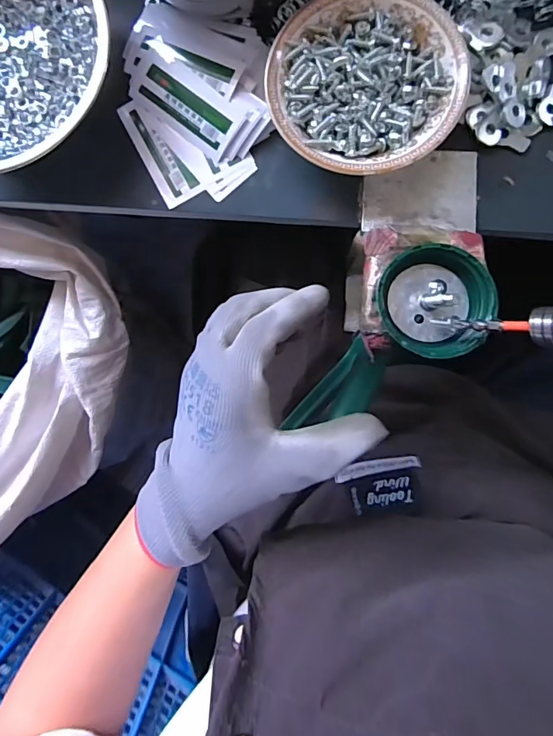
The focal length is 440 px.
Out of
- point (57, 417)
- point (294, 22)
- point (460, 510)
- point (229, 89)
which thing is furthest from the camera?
point (57, 417)

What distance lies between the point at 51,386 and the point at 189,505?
25.6 centimetres

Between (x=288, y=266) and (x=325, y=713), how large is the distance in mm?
290

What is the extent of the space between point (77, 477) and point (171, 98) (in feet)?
1.320

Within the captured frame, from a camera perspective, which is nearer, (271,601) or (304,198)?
(271,601)

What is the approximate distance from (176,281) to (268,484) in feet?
1.755

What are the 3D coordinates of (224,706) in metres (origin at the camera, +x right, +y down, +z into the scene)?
(-0.025, 0.138, 0.226)

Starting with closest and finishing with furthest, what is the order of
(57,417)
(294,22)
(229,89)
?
1. (294,22)
2. (229,89)
3. (57,417)

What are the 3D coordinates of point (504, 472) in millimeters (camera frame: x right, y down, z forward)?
(189, 76, 420)

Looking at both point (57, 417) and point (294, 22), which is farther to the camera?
point (57, 417)

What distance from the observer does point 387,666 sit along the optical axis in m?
0.243

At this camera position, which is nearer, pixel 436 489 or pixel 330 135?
pixel 330 135

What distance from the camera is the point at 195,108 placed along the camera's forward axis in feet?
0.936

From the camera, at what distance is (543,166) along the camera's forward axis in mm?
295

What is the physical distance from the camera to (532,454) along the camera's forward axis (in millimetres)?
442

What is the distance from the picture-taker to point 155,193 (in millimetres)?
307

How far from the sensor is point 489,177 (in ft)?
0.968

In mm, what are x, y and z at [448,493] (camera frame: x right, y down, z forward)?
(133, 88, 393)

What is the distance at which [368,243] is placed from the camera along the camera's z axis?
0.283 m

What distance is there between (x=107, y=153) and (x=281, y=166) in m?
0.137

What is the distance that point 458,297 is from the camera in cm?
27.2

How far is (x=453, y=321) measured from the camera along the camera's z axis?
0.829 ft

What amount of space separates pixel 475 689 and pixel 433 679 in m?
0.016
